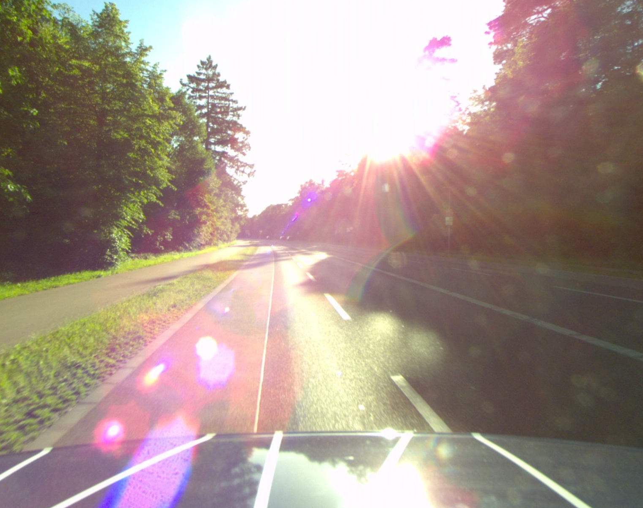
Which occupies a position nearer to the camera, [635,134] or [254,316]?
[254,316]

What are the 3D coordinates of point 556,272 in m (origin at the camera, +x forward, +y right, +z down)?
(14.95, 8.29, 0.64)

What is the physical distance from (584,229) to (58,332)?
2576 cm

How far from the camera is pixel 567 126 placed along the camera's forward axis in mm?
19774

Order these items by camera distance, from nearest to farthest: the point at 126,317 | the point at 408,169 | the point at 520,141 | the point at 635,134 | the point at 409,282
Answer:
the point at 126,317, the point at 409,282, the point at 635,134, the point at 520,141, the point at 408,169

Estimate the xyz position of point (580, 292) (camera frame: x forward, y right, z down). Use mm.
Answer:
(10463, 6343, 925)

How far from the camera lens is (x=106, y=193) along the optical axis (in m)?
16.1

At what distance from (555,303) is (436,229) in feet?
107

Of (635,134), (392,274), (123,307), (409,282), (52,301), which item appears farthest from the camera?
(635,134)

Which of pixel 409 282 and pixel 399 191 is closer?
pixel 409 282

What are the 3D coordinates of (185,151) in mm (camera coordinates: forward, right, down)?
(28799, -10752, -8020)

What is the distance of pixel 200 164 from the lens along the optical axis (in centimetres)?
2925

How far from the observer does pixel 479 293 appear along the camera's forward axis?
1042cm

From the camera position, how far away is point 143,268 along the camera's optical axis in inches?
743

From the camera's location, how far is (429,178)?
4300cm

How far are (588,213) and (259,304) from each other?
21.6 meters

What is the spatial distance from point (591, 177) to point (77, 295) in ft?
77.0

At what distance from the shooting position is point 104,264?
16298 mm

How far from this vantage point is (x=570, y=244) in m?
23.3

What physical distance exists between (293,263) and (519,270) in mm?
11591

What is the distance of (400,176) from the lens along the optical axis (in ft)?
169

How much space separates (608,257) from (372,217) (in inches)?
1447

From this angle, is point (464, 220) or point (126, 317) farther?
point (464, 220)
